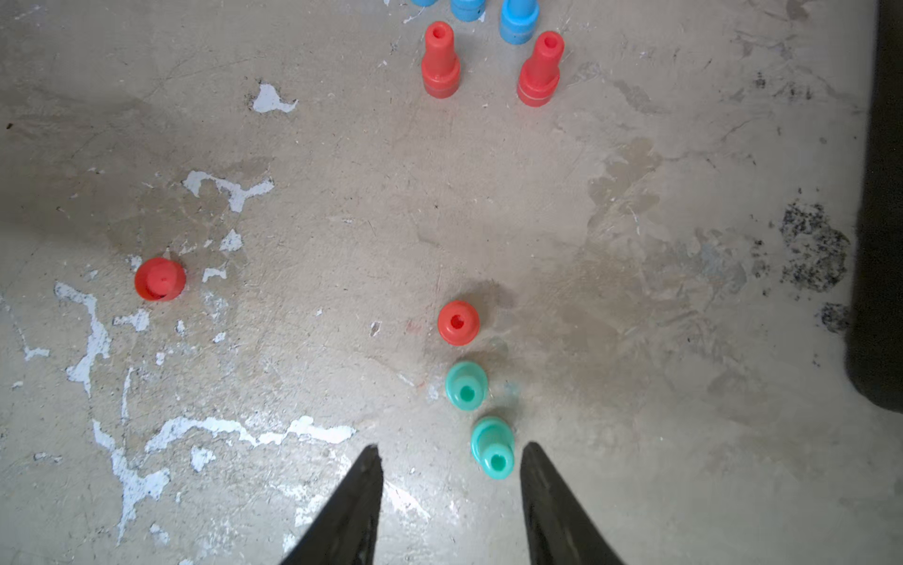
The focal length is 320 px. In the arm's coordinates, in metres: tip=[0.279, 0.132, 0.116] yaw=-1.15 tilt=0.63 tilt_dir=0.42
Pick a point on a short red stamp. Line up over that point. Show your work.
Short red stamp: at (457, 321)
Spot straight below the gripper: (451, 408)
Gap right in the picture ≈ 0.003 m
Gap up in the picture ≈ 0.044 m
Picture right, in the arm's axes = (cos(yaw), sin(yaw)) = (cos(-1.15), sin(-1.15)) = (0.408, -0.913)
Picture up, in the arm's axes = (-sin(yaw), cos(yaw)) = (0.913, 0.408)
Move = gap right × picture right + gap up × picture up = 0.003 × (0.408, -0.913) + 0.044 × (0.913, 0.408) = (0.041, 0.015) m
Target = tip + move = (0.279, 0.132) + (0.041, 0.015) = (0.320, 0.147) m
Length of the move = √(0.041² + 0.015²) = 0.044 m
Lined up to begin with (within 0.02 m)? 0.044 ≥ 0.02, so no
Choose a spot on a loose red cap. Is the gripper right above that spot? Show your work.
Loose red cap: at (160, 279)
Spot straight below the gripper: (451, 408)
Gap right in the picture ≈ -0.190 m
Gap up in the picture ≈ 0.068 m
Picture right, in the arm's axes = (cos(yaw), sin(yaw)) = (cos(-1.15), sin(-1.15)) = (0.408, -0.913)
Picture up, in the arm's axes = (-sin(yaw), cos(yaw)) = (0.913, 0.408)
Move = gap right × picture right + gap up × picture up = -0.190 × (0.408, -0.913) + 0.068 × (0.913, 0.408) = (-0.015, 0.201) m
Target = tip + move = (0.279, 0.132) + (-0.015, 0.201) = (0.264, 0.333) m
Length of the move = √((-0.015)² + 0.201²) = 0.202 m
Lined up (within 0.02 m)? 0.202 ≥ 0.02, so no
